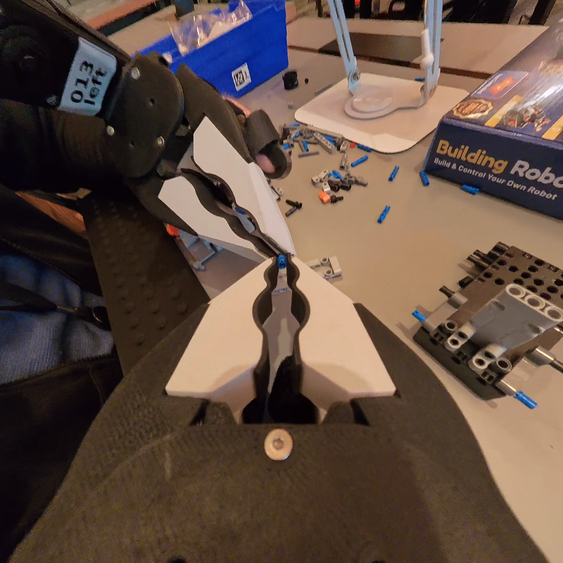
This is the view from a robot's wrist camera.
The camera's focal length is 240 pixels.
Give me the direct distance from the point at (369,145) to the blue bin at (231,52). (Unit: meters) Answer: 0.357 meters
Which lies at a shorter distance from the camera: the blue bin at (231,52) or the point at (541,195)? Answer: The point at (541,195)
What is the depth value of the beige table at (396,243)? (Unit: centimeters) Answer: 23.9 centimeters
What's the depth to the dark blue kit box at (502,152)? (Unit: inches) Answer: 8.2 inches
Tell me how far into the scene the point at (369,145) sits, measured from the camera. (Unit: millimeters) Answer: 325 millimeters
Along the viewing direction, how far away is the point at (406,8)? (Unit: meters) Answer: 1.764 meters
